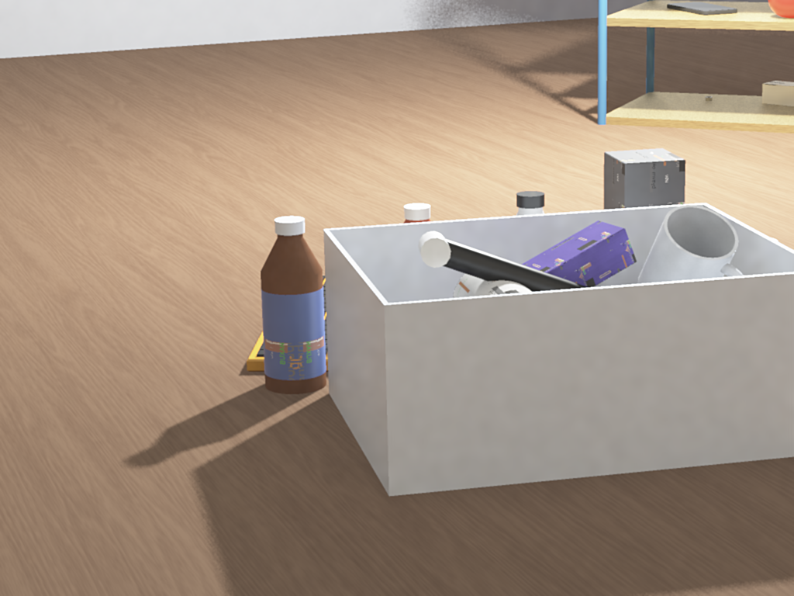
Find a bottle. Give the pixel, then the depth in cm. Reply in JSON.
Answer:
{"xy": [292, 313], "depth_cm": 184.8}

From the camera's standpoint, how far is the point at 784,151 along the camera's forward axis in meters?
3.097

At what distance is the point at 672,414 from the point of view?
162.4cm

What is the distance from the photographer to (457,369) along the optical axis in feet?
5.155

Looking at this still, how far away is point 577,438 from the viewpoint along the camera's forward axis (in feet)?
5.283

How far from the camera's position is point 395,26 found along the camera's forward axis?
4.896 metres

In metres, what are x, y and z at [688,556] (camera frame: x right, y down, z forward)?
(0.228, 0.202, 1.445)

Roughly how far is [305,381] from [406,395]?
0.318 metres

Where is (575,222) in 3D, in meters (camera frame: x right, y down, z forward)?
(0.182, -0.077, 1.876)

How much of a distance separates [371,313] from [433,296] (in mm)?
268

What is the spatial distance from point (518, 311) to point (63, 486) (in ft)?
1.410

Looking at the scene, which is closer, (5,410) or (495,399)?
(495,399)

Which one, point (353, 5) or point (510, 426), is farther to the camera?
point (353, 5)

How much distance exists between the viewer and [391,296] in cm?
185.5

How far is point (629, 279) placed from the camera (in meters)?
1.904

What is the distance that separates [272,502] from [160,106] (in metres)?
2.253

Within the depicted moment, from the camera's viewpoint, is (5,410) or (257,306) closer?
(5,410)

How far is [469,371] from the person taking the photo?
1.574 meters
